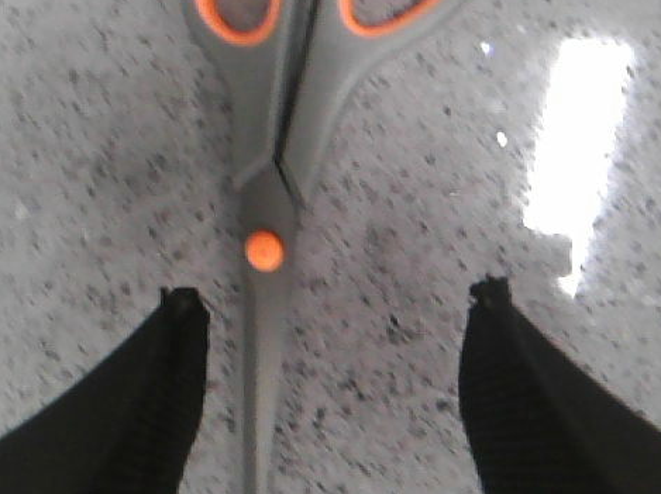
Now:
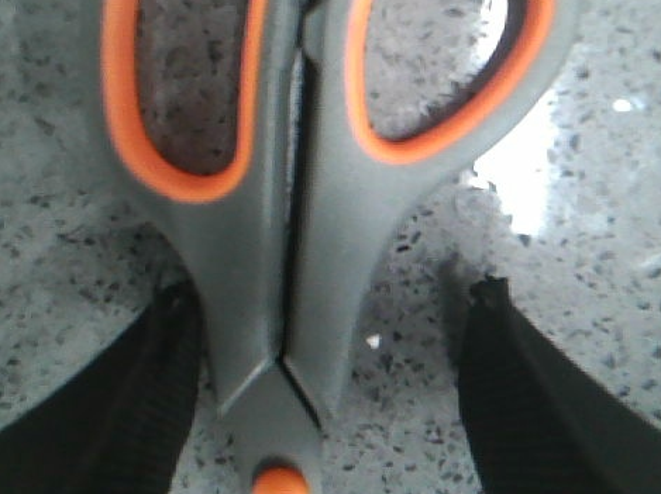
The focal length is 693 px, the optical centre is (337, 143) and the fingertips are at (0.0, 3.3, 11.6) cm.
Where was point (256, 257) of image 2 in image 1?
[270, 88]
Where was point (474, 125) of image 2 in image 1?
[417, 19]
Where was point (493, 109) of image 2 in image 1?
[431, 11]
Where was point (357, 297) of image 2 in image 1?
[330, 122]
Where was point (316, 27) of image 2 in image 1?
out of view
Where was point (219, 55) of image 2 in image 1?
out of view
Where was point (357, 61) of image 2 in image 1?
out of view
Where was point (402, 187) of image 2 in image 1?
[366, 53]
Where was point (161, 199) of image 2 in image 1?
[217, 39]
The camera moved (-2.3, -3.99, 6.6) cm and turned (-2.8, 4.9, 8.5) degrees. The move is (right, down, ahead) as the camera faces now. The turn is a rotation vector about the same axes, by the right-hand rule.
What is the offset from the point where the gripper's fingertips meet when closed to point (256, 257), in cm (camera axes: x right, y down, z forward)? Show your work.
Same point in image 1: (270, 88)
Lens distortion: small
Without the rotation = (270, 88) rotated by (2.8, -4.9, -8.5) degrees = (199, 68)
Parallax in y = 68 - 257 = -189 px
Pixels from centre = 68 - 143 = -75 px
Depth = (focal length × move down - pixels from centre × move ahead) / parallax = (693 × (-3.99) - (-75) × 6.6) / (-189) = (-2765.07 - (-495)) / (-189) = -2270.07 / (-189) = 12.0 cm
Right of the camera = (x - centre x) × depth / focal length = (256 - 337) × 12.0 / 693 = -1.4 cm
Down from the camera = (y - centre y) × depth / focal length = (257 - 143) × 12.0 / 693 = 2.0 cm
Offset = (right, down, depth) - fingertips = (-1.4, 2.0, 12.0) - (0.0, 3.3, 11.6) = (-1.4, -1.3, 0.4) cm
Between the fingers? maybe
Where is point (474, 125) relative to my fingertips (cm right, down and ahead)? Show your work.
Same point in image 1: (417, 19)
Lens distortion: small
Without the rotation = (417, 19) rotated by (2.8, -4.9, -8.5) degrees = (336, -22)
Parallax in y = -22 - 125 = -147 px
Pixels from centre = -22 - 143 = -165 px
Depth = (focal length × move down - pixels from centre × move ahead) / parallax = (693 × (-3.99) - (-165) × 6.6) / (-147) = (-2765.07 - (-1089)) / (-147) = -1676.07 / (-147) = 11.4 cm
Right of the camera = (x - centre x) × depth / focal length = (474 - 337) × 11.4 / 693 = 2.3 cm
Down from the camera = (y - centre y) × depth / focal length = (125 - 143) × 11.4 / 693 = -0.3 cm
Offset = (right, down, depth) - fingertips = (2.3, -0.3, 11.4) - (0.0, 3.3, 11.6) = (2.3, -3.6, -0.2) cm
Between the fingers? no
